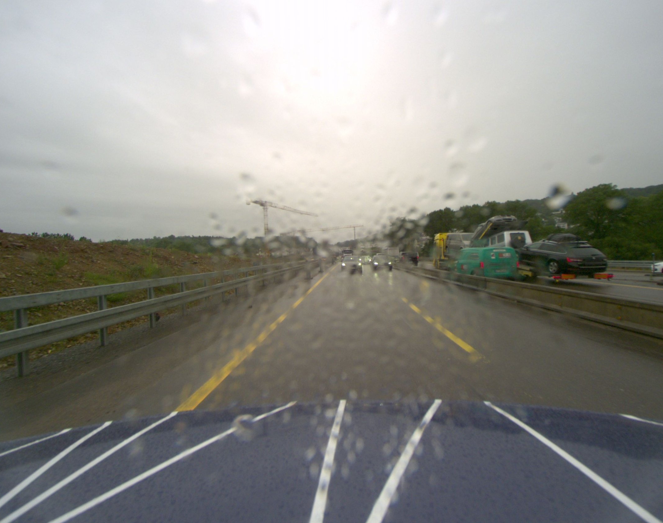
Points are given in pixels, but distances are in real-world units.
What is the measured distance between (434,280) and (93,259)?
59.5 ft

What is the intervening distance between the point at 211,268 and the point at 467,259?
18993 millimetres

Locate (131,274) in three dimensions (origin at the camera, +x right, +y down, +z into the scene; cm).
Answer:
(-1009, 64, 1481)

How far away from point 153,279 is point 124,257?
8.74 feet

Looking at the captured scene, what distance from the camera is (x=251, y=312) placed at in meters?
8.82

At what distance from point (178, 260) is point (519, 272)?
20912 millimetres

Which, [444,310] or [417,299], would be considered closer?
[444,310]

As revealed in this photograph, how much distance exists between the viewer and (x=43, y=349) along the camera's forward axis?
4048 mm

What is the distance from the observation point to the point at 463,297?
10356 millimetres

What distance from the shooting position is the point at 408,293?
458 inches

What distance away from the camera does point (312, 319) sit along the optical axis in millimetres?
7486

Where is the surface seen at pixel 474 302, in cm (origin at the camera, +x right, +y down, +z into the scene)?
(489, 139, 931)

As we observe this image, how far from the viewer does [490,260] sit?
39.6ft

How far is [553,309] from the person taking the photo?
6945 mm

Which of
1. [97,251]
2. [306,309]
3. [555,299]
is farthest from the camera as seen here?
[97,251]

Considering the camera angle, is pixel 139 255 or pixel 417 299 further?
pixel 139 255

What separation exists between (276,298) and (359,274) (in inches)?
502

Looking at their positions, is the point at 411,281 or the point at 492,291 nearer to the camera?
the point at 492,291

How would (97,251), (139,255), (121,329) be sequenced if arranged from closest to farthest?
(121,329), (97,251), (139,255)

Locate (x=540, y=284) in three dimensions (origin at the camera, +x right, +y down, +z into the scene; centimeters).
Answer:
(1037, 115, 1338)

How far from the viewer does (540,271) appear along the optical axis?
13.0 m

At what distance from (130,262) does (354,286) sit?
12.8 m

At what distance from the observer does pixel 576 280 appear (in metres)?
11.0
